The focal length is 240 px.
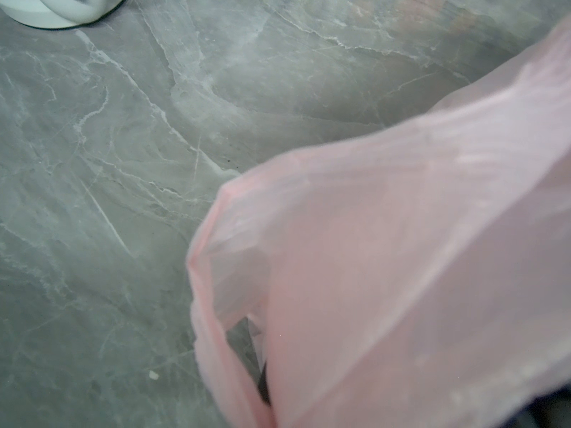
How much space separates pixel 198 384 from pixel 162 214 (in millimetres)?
100

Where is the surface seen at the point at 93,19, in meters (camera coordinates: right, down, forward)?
(-0.160, -0.152, 0.202)

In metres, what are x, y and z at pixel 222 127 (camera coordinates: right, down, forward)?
(-0.049, -0.062, 0.186)

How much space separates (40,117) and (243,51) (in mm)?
165

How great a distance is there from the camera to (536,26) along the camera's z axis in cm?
23.6

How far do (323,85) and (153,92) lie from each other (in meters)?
0.138

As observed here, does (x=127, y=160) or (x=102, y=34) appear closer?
(x=127, y=160)

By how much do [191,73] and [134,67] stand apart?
4.8cm

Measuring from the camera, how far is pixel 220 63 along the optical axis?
20.6cm

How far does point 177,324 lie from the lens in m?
0.142

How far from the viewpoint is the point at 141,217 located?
0.530 ft

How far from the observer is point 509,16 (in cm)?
24.0

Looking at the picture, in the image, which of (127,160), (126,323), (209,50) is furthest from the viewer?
(209,50)

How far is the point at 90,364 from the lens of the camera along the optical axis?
13.4cm

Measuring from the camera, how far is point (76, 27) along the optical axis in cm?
21.2

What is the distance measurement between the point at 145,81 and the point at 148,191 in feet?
0.307

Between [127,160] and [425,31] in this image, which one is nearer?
[127,160]

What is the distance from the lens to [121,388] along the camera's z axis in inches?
5.16

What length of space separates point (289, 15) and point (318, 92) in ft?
0.290

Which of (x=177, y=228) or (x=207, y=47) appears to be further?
(x=207, y=47)

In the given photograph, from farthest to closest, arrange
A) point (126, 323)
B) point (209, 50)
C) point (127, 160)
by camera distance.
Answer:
point (209, 50) > point (127, 160) > point (126, 323)

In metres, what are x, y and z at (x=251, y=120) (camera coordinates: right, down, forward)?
(-0.027, -0.068, 0.189)

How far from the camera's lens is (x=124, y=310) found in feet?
0.470
